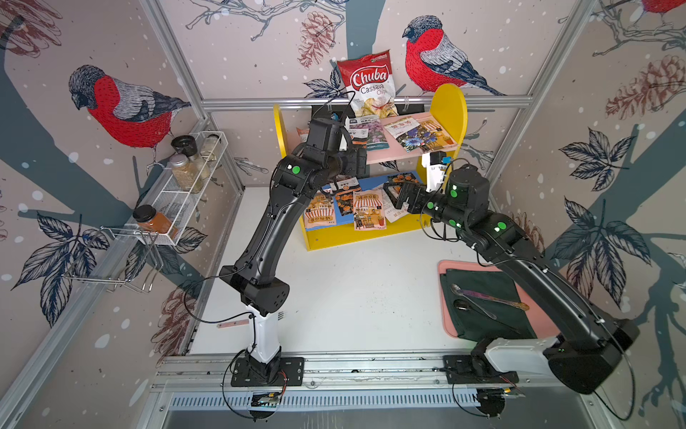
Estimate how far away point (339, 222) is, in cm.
93.0
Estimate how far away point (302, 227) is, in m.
0.90
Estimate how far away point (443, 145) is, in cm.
76.4
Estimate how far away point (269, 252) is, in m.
0.46
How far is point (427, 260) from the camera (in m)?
0.98
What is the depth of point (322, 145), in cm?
49.9
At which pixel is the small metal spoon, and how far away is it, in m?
(492, 317), 0.838 m
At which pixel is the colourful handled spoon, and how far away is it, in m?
(456, 288), 0.892 m
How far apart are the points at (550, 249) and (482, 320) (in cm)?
35.0
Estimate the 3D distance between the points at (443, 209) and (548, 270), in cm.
20.6
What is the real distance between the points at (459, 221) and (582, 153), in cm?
55.3
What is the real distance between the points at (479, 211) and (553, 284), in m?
0.16
